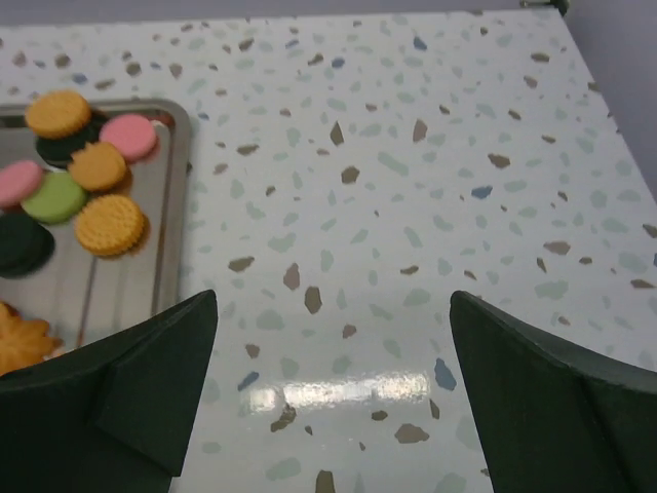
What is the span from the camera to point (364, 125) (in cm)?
36.1

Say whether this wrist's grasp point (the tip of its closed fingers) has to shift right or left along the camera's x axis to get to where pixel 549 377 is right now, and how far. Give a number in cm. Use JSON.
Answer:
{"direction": "right", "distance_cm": 4.4}

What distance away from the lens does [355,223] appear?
31.8 centimetres

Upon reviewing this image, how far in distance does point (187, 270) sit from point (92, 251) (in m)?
0.069

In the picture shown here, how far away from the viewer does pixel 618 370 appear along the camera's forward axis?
0.076 meters

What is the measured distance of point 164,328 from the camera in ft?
0.346

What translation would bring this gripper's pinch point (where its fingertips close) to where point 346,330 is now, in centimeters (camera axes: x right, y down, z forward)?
(0.8, 3.6, 13.2)

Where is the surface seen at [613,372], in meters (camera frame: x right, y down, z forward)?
(0.051, 0.022, 0.074)

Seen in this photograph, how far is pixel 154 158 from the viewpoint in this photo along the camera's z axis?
0.340m

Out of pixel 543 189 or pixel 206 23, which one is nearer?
pixel 543 189

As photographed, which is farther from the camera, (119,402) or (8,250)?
(8,250)

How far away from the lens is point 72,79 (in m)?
0.378

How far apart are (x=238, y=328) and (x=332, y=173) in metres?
0.147

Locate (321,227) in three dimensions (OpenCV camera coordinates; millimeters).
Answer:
(-12, -20, 316)

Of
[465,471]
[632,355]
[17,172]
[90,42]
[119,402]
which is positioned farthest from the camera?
[90,42]

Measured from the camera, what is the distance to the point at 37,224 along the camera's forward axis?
0.971 ft

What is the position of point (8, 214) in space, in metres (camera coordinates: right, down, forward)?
(-0.244, -0.029, 0.296)

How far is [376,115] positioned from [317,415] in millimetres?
258

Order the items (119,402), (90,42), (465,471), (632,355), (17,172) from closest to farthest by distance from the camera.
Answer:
(119,402), (465,471), (632,355), (17,172), (90,42)

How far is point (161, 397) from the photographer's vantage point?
0.103m

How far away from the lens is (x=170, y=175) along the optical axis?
321mm

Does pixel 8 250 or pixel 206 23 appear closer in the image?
pixel 8 250

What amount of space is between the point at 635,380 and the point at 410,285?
0.755ft

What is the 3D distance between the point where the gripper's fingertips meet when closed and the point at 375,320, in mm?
141

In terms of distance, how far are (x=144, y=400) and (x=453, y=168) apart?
307 millimetres

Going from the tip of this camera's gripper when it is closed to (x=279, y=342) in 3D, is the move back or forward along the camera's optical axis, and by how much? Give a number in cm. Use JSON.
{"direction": "forward", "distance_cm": 12.7}

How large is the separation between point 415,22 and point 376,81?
0.332ft
